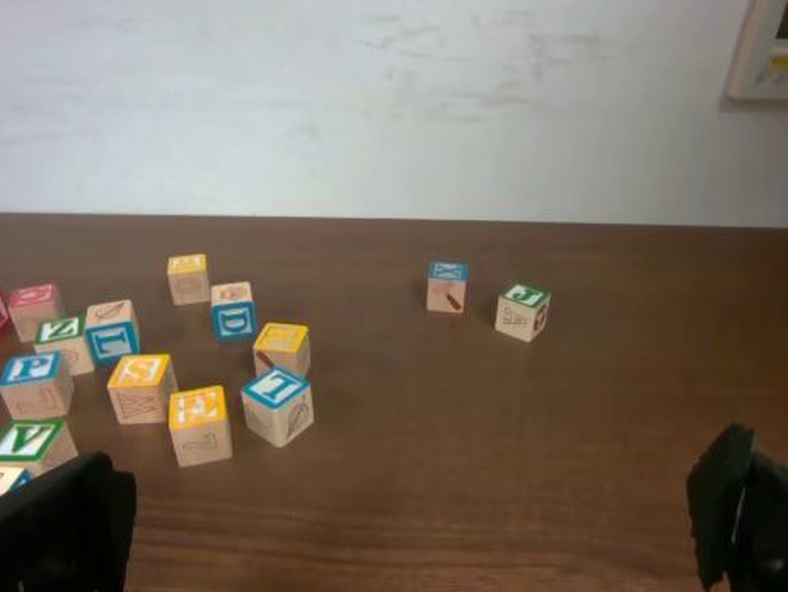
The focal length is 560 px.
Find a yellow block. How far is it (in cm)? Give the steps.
Pixel: (197, 405)
Edge pixels: (170, 412), (224, 402)
Size in the image = √((224 − 170)² + (412 − 402)²) = 55 px
Physical size ≈ 3.0 cm
Distance = focal length × physical size / size in the image = 560 × 3.0 / 55 = 30.5 cm
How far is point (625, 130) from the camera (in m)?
0.582
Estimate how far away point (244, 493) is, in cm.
30.2
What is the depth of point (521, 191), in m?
0.621
